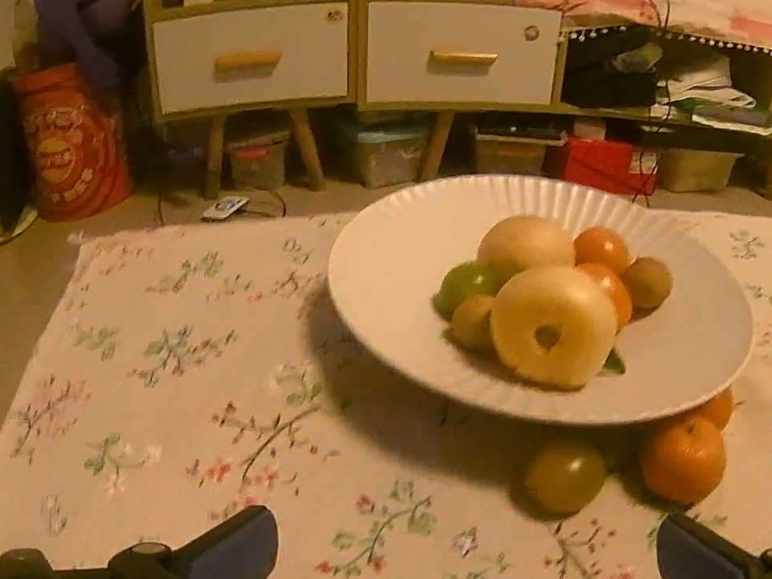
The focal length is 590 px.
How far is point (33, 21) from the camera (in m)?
0.795
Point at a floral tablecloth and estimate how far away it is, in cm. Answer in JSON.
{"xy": [168, 440], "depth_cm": 23.2}
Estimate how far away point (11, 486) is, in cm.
19.9
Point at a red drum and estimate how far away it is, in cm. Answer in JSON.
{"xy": [73, 145], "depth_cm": 95.0}
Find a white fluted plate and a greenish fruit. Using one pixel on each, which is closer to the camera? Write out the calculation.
White fluted plate: pixel (391, 281), depth ≈ 29.3 cm
Greenish fruit: pixel (564, 476), depth ≈ 21.9 cm
Compare the depths: 21.9 < 29.3
Closer: greenish fruit
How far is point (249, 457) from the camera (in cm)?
23.1
